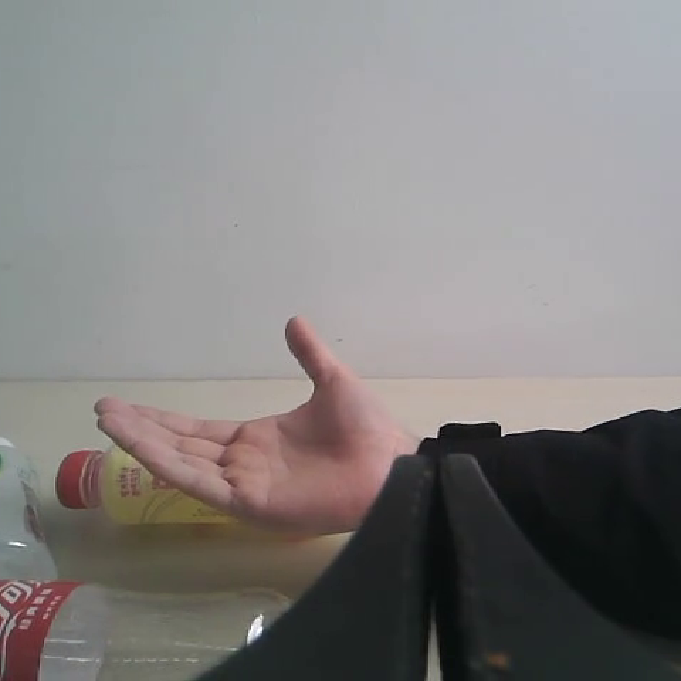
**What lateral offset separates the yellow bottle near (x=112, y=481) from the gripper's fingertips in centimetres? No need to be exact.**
Left 21 centimetres.

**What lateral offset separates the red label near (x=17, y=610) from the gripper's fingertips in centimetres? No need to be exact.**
Left 20 centimetres.

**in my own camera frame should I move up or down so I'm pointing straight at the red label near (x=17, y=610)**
Down.

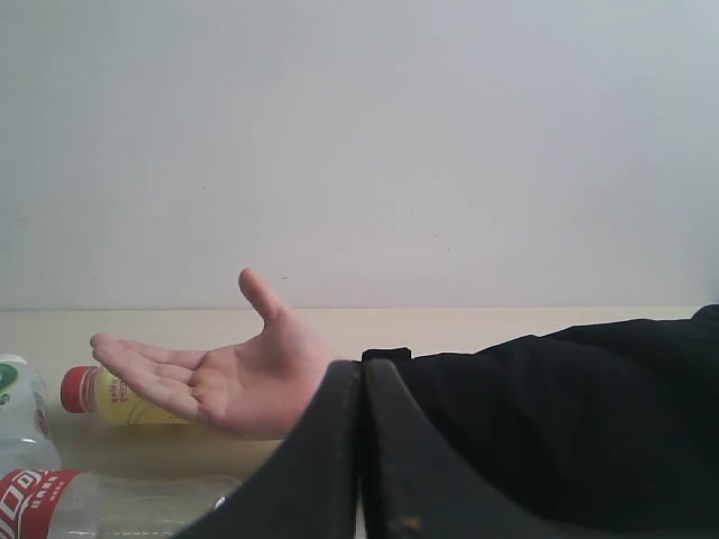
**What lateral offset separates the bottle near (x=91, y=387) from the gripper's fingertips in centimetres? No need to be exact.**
Left 23 centimetres.

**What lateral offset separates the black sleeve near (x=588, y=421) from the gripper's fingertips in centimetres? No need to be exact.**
Right 11 centimetres.

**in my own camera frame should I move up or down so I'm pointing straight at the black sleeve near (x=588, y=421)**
Down.

